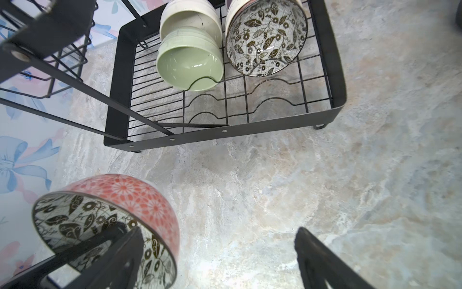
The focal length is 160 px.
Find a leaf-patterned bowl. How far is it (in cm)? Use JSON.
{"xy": [268, 26], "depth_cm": 26.8}
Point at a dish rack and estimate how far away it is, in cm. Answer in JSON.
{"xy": [52, 42], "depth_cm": 10.7}
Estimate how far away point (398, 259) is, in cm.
20.0
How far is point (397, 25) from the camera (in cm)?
25.8
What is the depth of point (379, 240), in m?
0.210
